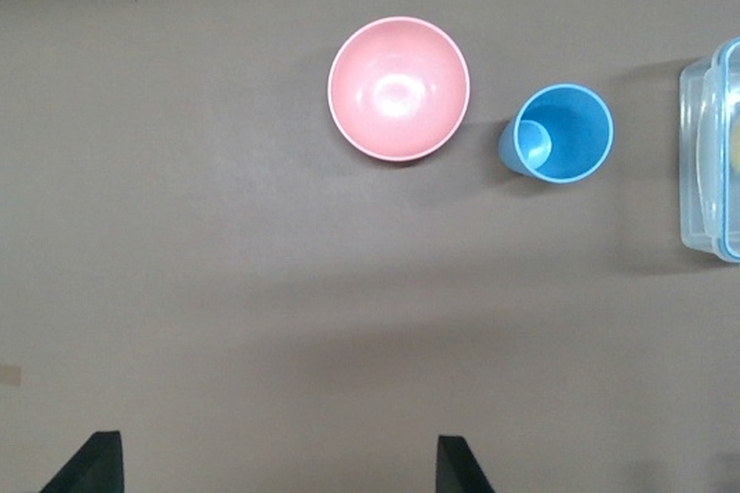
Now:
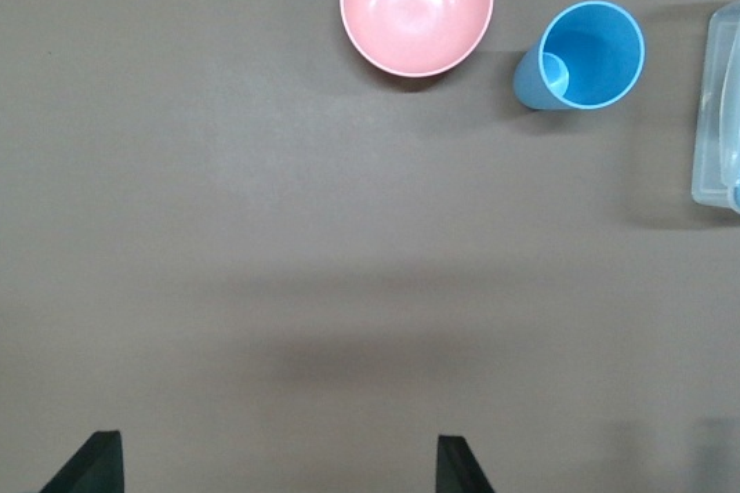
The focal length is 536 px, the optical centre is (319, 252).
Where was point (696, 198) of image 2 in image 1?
[686, 243]
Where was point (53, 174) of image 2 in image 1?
[81, 269]
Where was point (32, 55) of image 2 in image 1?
[56, 164]
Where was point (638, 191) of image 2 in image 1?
[629, 241]
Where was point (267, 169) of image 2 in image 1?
[275, 249]
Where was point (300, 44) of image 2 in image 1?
[296, 133]
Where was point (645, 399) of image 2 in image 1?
[658, 439]
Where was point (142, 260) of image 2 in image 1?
[168, 341]
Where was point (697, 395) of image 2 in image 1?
[710, 432]
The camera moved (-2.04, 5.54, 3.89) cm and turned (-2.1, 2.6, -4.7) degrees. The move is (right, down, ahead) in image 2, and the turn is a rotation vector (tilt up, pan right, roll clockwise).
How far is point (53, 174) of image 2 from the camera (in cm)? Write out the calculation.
Same point in image 1: (81, 269)
Lens distortion: small
Without the rotation = (81, 269) rotated by (2.1, -2.6, 4.7) degrees = (51, 229)
Parallax in y = 229 - 174 = 55 px
Pixels from centre = 229 - 252 = -23 px
Depth = (focal length · move down - pixels from centre · move ahead) / parallax = (536 · 5.54 - (-23) · 3.89) / 55 = (2969.44 - (-89.47)) / 55 = 3058.91 / 55 = 55.6 cm
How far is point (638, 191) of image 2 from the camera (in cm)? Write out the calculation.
Same point in image 1: (629, 241)
Lens distortion: small
Without the rotation = (629, 241) rotated by (2.1, -2.6, 4.7) degrees = (598, 246)
Parallax in y = 246 - 191 = 55 px
Pixels from centre = 246 - 252 = -6 px
Depth = (focal length · move down - pixels from centre · move ahead) / parallax = (536 · 5.54 - (-6) · 3.89) / 55 = (2969.44 - (-23.34)) / 55 = 2992.78 / 55 = 54.4 cm
